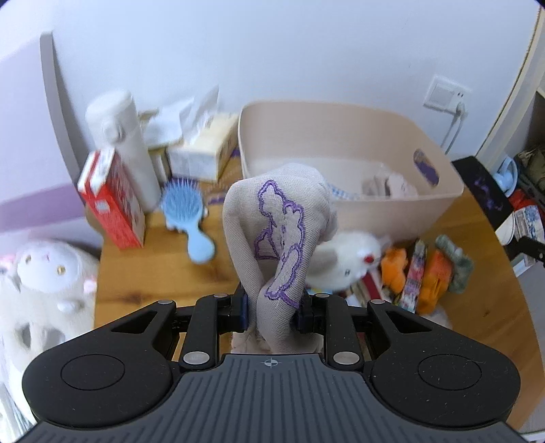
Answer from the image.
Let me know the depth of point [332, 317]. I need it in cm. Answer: 8 centimeters
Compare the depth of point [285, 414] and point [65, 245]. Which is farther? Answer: point [65, 245]
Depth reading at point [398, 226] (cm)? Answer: 28 centimeters
